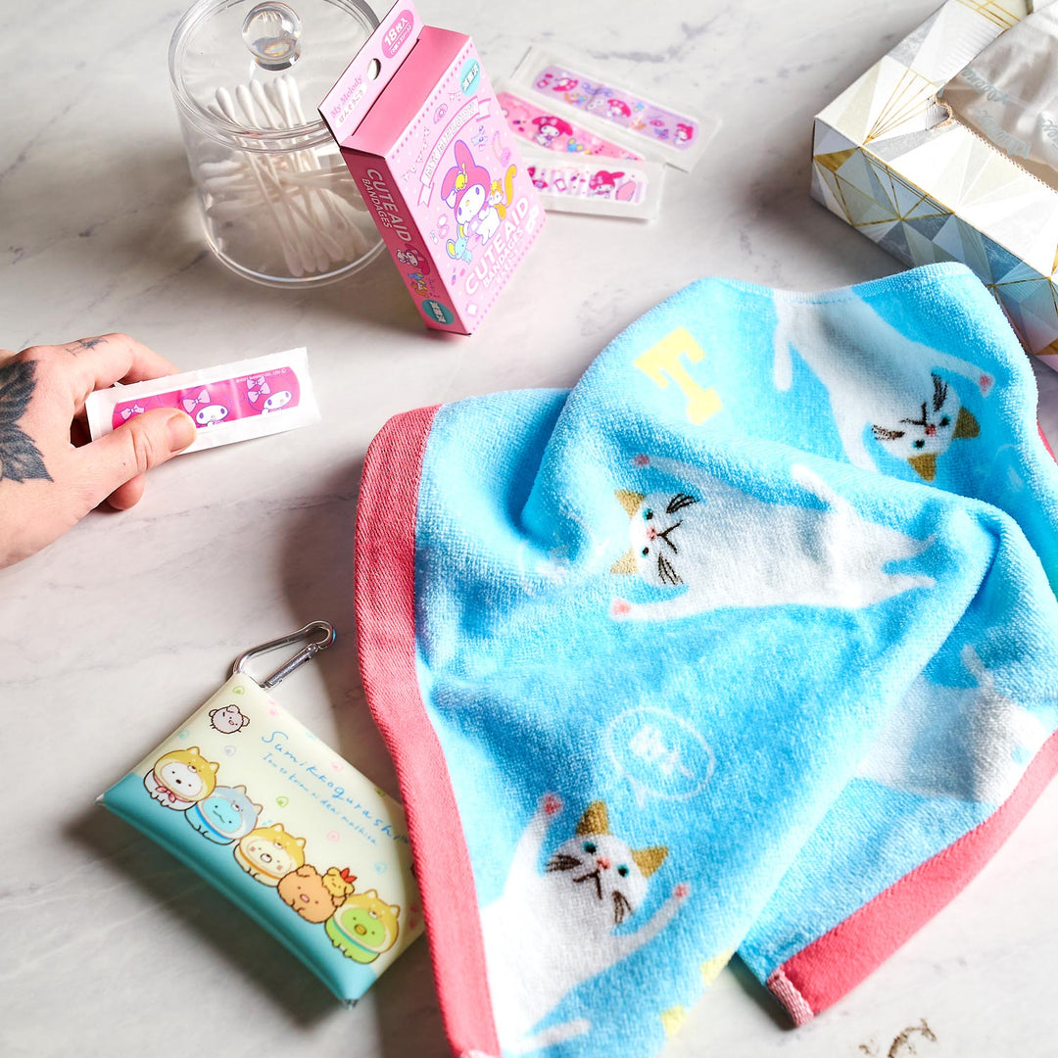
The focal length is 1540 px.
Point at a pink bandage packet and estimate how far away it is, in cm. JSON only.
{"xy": [218, 399], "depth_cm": 61.7}
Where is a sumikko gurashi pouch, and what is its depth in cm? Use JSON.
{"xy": [282, 828], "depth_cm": 53.3}
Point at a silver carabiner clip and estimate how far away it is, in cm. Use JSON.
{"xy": [296, 658], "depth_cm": 57.8}
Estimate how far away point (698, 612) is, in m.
0.553
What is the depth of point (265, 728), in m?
0.551
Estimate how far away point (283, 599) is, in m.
0.593
